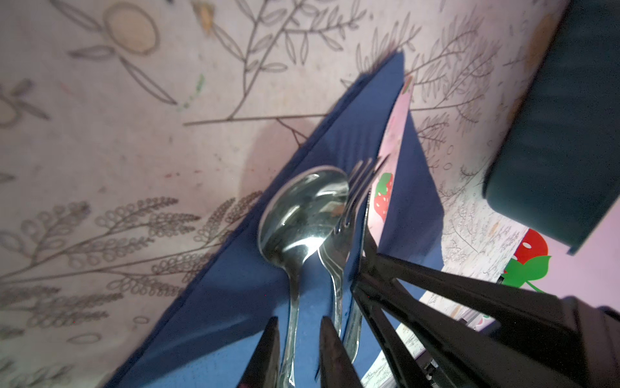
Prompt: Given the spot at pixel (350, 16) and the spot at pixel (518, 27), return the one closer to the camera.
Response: The spot at pixel (350, 16).

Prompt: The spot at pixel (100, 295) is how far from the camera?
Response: 6 cm.

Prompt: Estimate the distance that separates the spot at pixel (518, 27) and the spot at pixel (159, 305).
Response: 21 cm.

